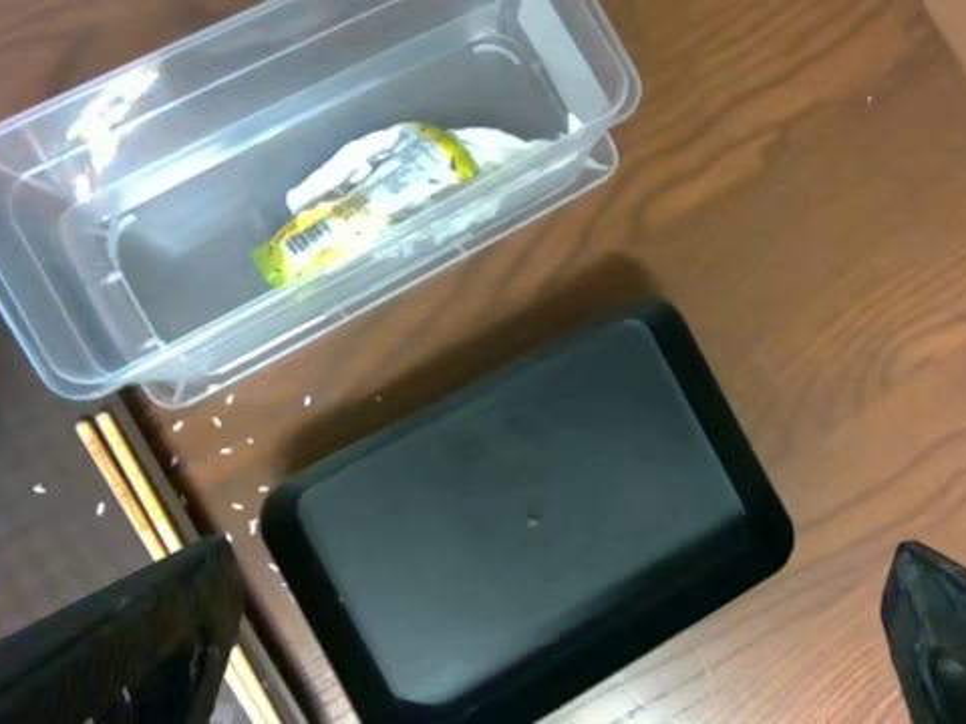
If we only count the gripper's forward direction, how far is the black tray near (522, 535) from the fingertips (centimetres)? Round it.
~25cm

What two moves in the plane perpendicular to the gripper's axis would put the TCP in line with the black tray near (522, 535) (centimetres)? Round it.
2cm left / 20cm down

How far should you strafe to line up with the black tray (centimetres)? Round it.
2cm left

